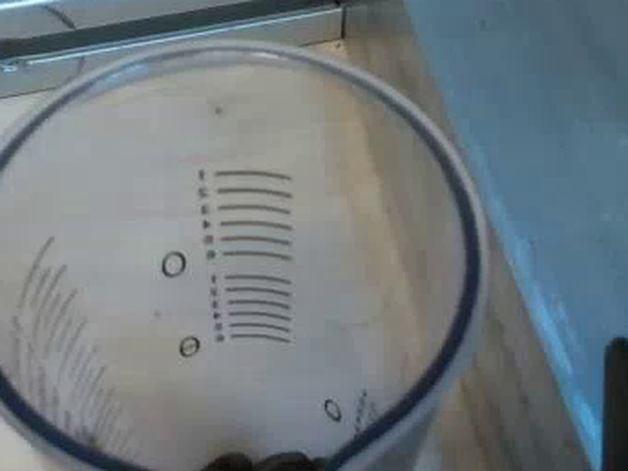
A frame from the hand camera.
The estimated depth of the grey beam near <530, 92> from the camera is 20.3 centimeters.
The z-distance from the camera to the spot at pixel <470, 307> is 10.5 centimeters.
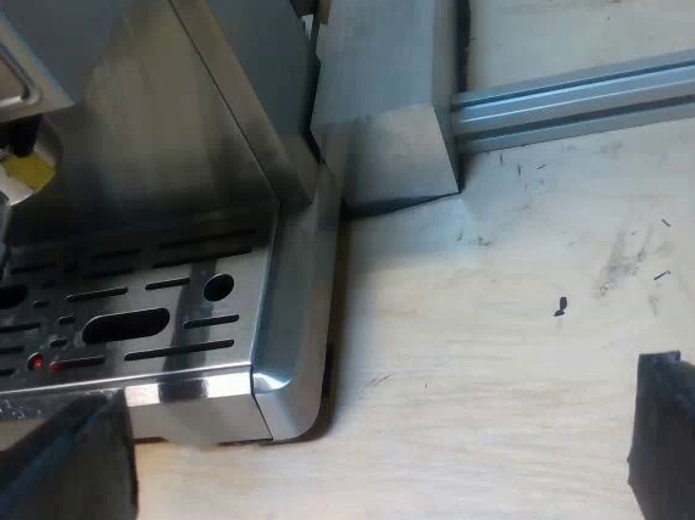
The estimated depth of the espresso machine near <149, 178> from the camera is 44.8 centimeters.
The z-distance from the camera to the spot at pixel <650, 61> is 46.9 centimeters.
